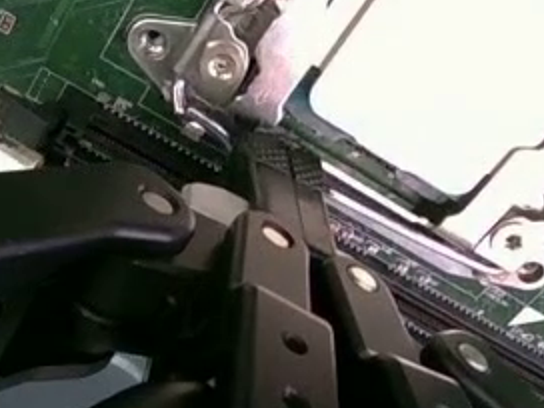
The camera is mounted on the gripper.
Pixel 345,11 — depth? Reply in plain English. The camera sees pixel 345,11 at a depth of 14.0cm.
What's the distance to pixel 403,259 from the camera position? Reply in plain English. The camera is separated from pixel 403,259 by 17.3cm.
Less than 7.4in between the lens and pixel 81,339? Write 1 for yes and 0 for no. 1
